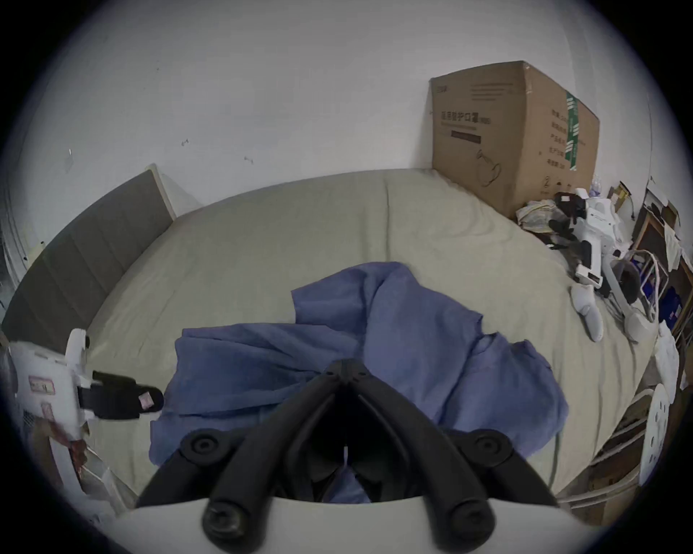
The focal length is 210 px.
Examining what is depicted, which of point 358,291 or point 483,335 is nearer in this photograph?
point 483,335

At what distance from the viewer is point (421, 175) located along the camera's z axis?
0.808 meters

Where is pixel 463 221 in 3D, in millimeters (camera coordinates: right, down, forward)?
(302, -144, 463)

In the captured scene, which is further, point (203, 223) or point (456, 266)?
point (203, 223)

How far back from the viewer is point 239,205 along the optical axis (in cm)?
76.5

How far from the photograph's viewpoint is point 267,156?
0.836 metres

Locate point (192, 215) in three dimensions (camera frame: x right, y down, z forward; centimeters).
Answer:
(-80.3, -32.4, 84.4)

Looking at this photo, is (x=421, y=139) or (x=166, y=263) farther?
(x=421, y=139)

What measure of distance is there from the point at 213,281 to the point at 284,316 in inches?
8.66

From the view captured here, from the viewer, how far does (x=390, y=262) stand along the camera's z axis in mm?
343

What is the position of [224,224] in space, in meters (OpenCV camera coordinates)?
(-0.429, -0.188, 0.626)

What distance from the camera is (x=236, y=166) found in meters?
0.841

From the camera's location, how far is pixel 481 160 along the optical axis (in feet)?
1.761

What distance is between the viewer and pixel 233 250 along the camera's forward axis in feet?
1.547

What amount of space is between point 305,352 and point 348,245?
0.827 ft

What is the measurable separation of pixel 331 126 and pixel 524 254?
90.8 centimetres

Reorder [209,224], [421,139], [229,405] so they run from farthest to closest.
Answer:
[421,139] → [209,224] → [229,405]

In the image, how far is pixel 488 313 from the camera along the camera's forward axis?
25.7 centimetres

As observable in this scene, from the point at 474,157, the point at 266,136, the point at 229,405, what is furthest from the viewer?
the point at 266,136

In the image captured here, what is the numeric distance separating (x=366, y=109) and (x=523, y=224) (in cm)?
80.3

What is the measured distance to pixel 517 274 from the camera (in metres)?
0.307

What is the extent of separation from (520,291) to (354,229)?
372mm

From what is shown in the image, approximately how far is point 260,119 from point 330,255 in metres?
0.839
